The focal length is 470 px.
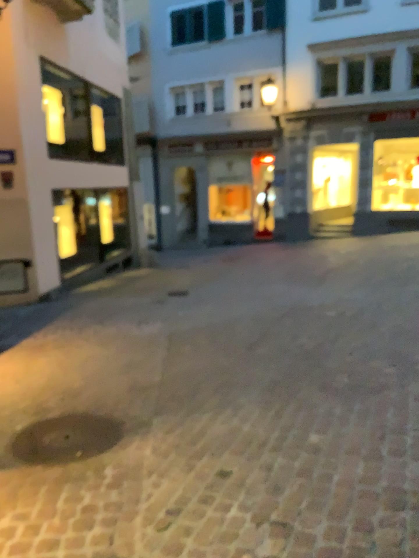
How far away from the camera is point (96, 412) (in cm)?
339

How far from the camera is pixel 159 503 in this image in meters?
2.24

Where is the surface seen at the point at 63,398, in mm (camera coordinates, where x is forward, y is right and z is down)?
(3654, -1125, 977)

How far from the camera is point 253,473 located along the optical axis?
7.86 feet

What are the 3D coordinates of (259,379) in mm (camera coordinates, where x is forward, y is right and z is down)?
(3734, 404, 843)

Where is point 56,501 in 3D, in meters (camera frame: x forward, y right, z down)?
(2.31, -0.74, 1.12)

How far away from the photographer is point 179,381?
390 centimetres

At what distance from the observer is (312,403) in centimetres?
316

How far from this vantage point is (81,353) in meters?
4.81

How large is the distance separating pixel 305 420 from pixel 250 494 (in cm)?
82

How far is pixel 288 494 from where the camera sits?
2174 millimetres

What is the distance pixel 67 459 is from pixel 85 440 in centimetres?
24

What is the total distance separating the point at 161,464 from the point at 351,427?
1113 mm

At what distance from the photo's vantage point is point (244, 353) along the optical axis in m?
4.45

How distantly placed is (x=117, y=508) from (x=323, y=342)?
8.94ft

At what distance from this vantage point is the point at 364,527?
1.90 m
